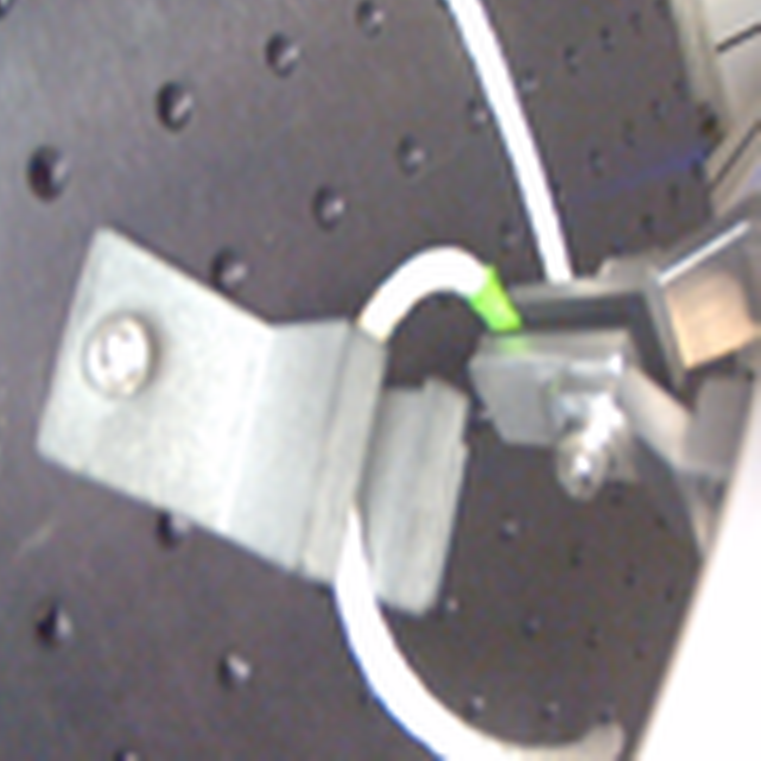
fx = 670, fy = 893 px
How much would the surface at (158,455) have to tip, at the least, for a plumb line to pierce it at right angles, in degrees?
0 deg.
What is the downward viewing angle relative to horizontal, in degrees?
51 deg.
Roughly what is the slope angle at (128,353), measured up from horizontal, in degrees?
15 deg.
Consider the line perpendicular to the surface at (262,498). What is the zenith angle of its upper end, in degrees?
90 deg.
